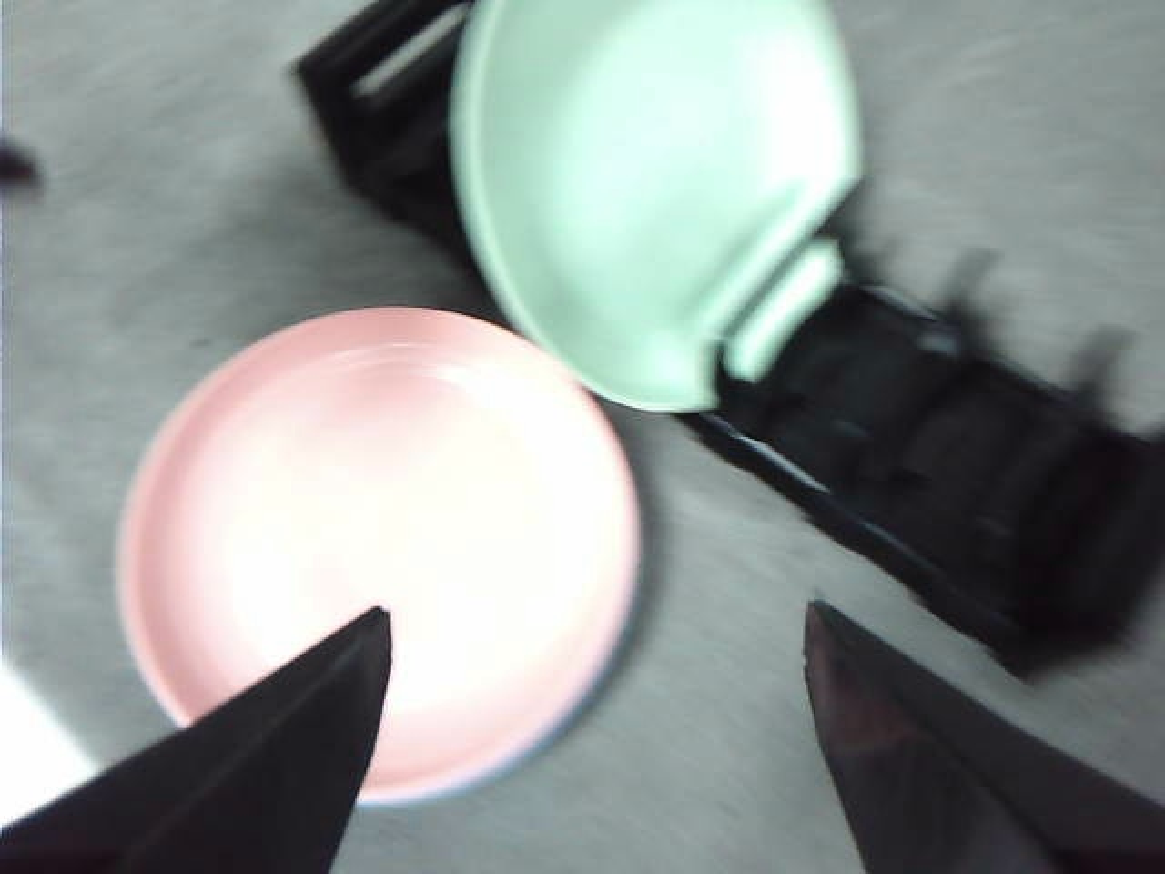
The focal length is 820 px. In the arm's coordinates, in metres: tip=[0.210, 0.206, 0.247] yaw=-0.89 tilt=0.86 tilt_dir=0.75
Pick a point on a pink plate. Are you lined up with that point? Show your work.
Pink plate: at (403, 459)
Spot straight below the gripper: (639, 781)
Gap right in the picture: about -0.102 m
Gap up in the picture: about 0.130 m
Picture right, in the arm's axes = (cos(yaw), sin(yaw)) = (cos(-0.89), sin(-0.89)) = (0.629, -0.777)
Picture up, in the arm's axes = (-sin(yaw), cos(yaw)) = (0.777, 0.629)
Move = gap right * picture right + gap up * picture up = -0.102 * (0.629, -0.777) + 0.130 * (0.777, 0.629) = (0.037, 0.161) m
Target = tip + move = (0.210, 0.206) + (0.037, 0.161) = (0.247, 0.367) m
Length of the move = sqrt(0.037^2 + 0.161^2) = 0.165 m
Lined up (within 0.02 m)? 0.165 >= 0.02, so no
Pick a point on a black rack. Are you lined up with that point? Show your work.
Black rack: at (985, 481)
Spot straight below the gripper: (639, 781)
Gap right in the picture: about 0.152 m
Gap up in the picture: about 0.119 m
Picture right, in the arm's axes = (cos(yaw), sin(yaw)) = (cos(-0.89), sin(-0.89)) = (0.629, -0.777)
Picture up, in the arm's axes = (-sin(yaw), cos(yaw)) = (0.777, 0.629)
Move = gap right * picture right + gap up * picture up = 0.152 * (0.629, -0.777) + 0.119 * (0.777, 0.629) = (0.188, -0.043) m
Target = tip + move = (0.210, 0.206) + (0.188, -0.043) = (0.398, 0.163) m
Length of the move = sqrt(0.188^2 + (-0.043)^2) = 0.193 m
Lined up (within 0.02 m)? 0.193 >= 0.02, so no
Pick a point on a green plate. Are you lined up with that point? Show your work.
Green plate: at (658, 153)
Spot straight below the gripper: (639, 781)
Gap right in the picture: about 0.015 m
Gap up in the picture: about 0.236 m
Picture right, in the arm's axes = (cos(yaw), sin(yaw)) = (cos(-0.89), sin(-0.89)) = (0.629, -0.777)
Picture up, in the arm's axes = (-sin(yaw), cos(yaw)) = (0.777, 0.629)
Move = gap right * picture right + gap up * picture up = 0.015 * (0.629, -0.777) + 0.236 * (0.777, 0.629) = (0.193, 0.137) m
Target = tip + move = (0.210, 0.206) + (0.193, 0.137) = (0.403, 0.343) m
Length of the move = sqrt(0.193^2 + 0.137^2) = 0.237 m
Lined up (within 0.02 m)? 0.237 >= 0.02, so no
